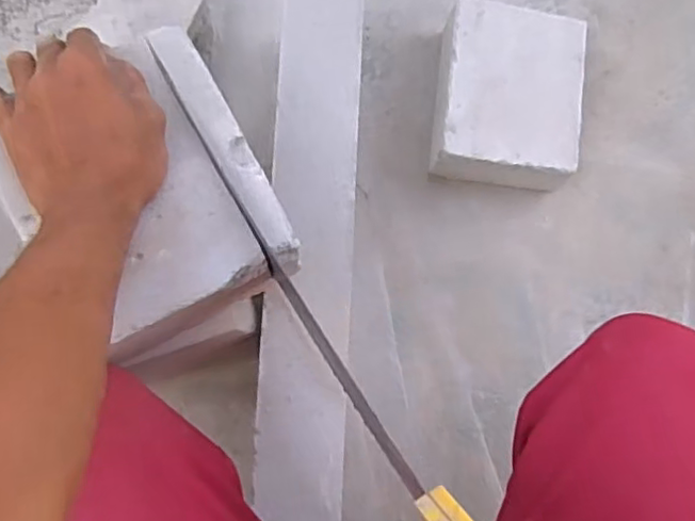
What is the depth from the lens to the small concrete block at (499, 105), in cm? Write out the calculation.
Opposite edges: (522, 7), (503, 186)
Actual span across the view ≈ 21.4 cm
Span in the image = √((522 - 503)² + (186 - 7)²) = 180 px
Focal length ≈ 680 px
Distance = focal length · actual span / span in the image = 680 · 21.4 / 180 = 80.8 cm
